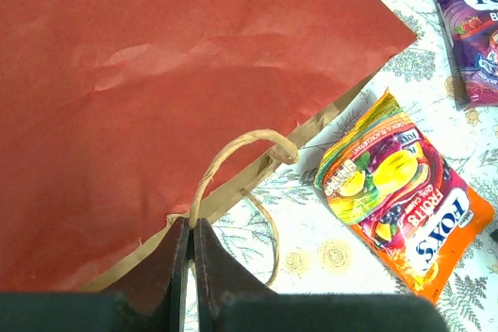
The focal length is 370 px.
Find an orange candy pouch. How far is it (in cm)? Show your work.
Location: (384, 179)
Edge pixels: (345, 137), (462, 252)
Apparent span = sqrt((462 - 345)^2 + (252 - 137)^2) = 164 px
True span ≈ 16.9 cm
Distance from the camera = focal length * true span / apparent span = 370 * 16.9 / 164 = 38.1 cm
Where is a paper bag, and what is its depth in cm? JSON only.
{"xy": [74, 80], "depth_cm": 19.5}
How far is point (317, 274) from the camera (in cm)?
34.4
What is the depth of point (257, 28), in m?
0.217
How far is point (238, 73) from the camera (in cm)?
20.9
